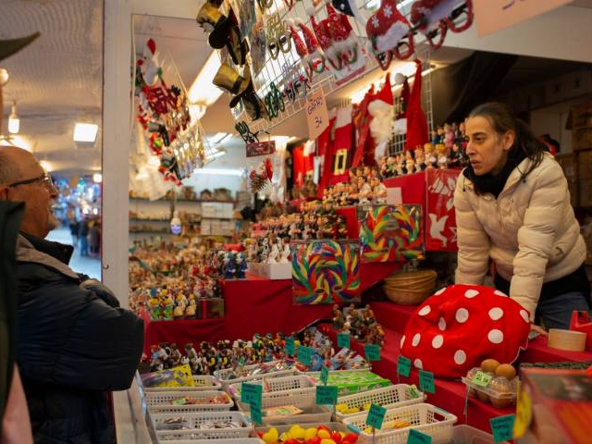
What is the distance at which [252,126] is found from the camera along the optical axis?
9.39 ft

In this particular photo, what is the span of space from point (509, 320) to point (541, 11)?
1.45 meters

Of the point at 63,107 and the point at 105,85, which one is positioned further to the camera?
the point at 63,107

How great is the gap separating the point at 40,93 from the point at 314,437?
12.2 ft

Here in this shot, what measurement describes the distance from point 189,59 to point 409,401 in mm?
4210

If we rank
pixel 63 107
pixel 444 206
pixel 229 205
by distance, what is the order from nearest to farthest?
1. pixel 444 206
2. pixel 63 107
3. pixel 229 205

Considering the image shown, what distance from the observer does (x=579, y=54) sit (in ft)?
14.1

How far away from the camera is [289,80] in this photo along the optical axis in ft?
7.91

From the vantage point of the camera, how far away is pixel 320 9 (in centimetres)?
209

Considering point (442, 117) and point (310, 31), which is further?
point (442, 117)

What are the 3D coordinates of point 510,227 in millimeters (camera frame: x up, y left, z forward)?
(-23, -985, 2555)

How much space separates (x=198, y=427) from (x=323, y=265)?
133cm

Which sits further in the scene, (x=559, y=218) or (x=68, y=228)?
(x=68, y=228)

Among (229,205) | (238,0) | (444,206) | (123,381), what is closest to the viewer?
(123,381)

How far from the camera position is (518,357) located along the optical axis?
230cm

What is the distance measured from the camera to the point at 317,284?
3250mm

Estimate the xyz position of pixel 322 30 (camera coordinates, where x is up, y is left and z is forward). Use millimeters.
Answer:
(668, -91, 1919)

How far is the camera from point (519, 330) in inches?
86.4

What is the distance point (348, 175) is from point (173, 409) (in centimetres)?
379

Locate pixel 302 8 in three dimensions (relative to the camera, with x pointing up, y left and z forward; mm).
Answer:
(1151, -32, 2974)

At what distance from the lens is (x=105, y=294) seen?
1648mm

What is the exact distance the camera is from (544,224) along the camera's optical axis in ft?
7.83

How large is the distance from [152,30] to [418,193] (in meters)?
2.60
